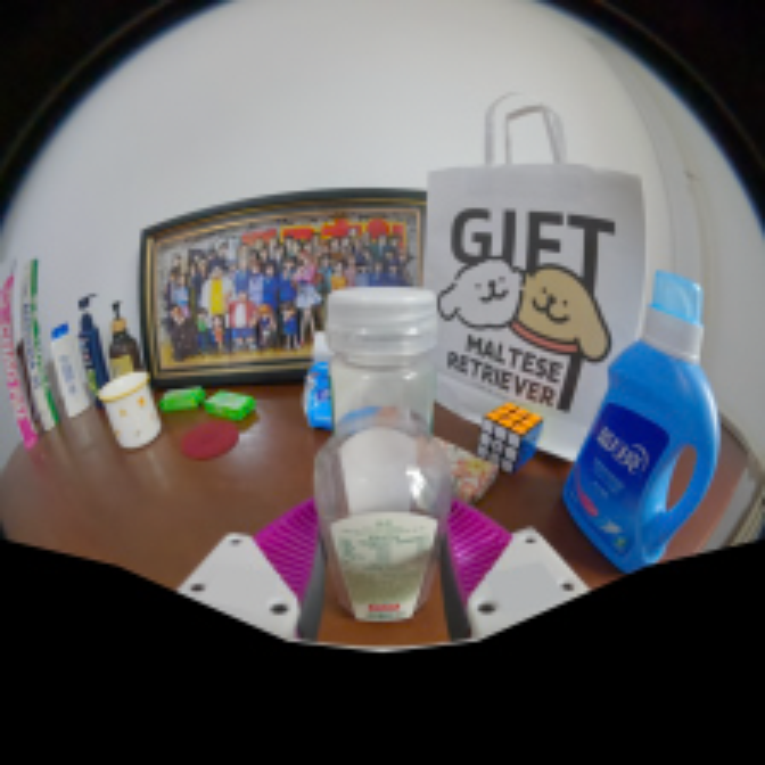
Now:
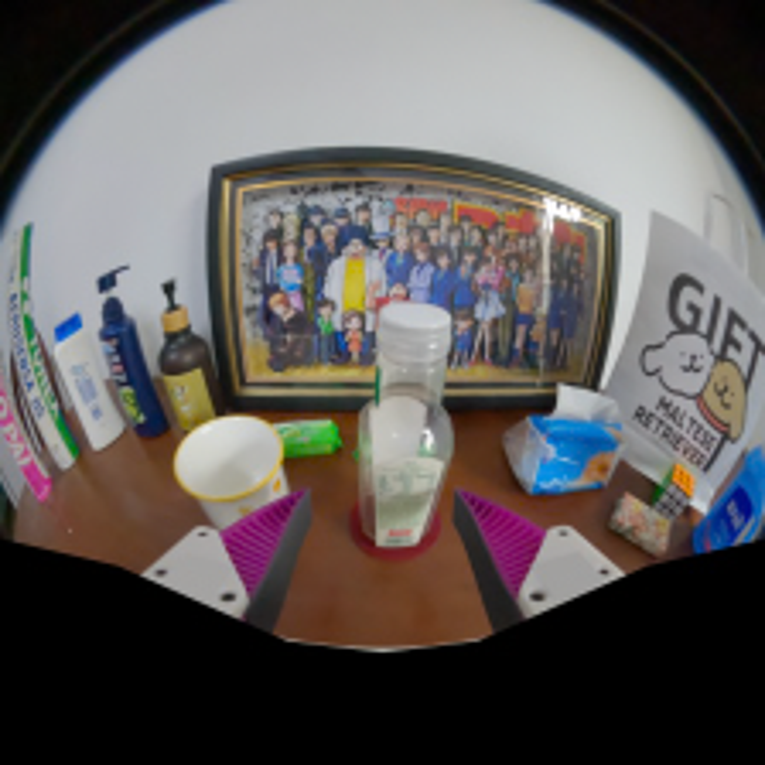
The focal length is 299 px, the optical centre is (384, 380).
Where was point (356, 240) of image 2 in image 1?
[217, 267]
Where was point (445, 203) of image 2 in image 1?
[275, 230]
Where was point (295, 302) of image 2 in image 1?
[185, 312]
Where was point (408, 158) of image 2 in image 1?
[243, 206]
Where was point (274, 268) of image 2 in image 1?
[174, 291]
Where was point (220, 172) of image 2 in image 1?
[145, 233]
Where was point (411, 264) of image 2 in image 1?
[249, 277]
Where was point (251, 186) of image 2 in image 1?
[163, 240]
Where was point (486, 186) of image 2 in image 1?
[302, 209]
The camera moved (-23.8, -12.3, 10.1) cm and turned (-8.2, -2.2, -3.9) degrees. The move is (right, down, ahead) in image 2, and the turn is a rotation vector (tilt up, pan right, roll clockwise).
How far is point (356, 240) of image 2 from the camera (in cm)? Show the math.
Same point in image 1: (217, 267)
Lens distortion: too large to triangulate
Estimated depth ≈ 33.3 cm
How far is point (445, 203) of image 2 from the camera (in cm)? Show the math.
Same point in image 1: (275, 230)
Lens distortion: too large to triangulate
Estimated depth ≈ 32.2 cm
